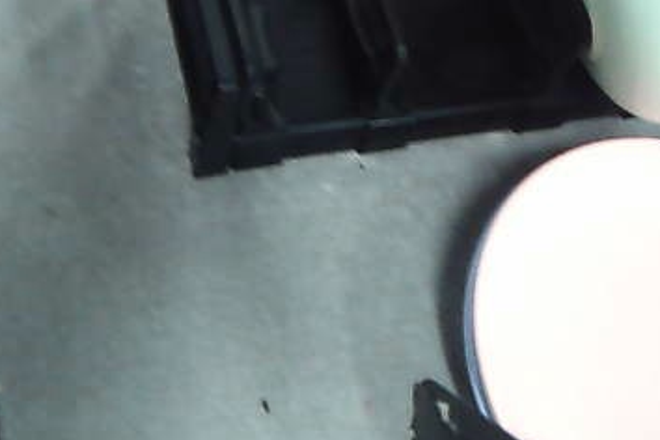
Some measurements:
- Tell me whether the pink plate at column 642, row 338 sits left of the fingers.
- no
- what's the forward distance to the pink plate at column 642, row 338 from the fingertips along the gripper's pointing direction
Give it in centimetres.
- 23.2 cm ahead.
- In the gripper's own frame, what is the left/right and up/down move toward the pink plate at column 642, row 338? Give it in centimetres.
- The gripper should go 19.3 cm right and 11.8 cm down.
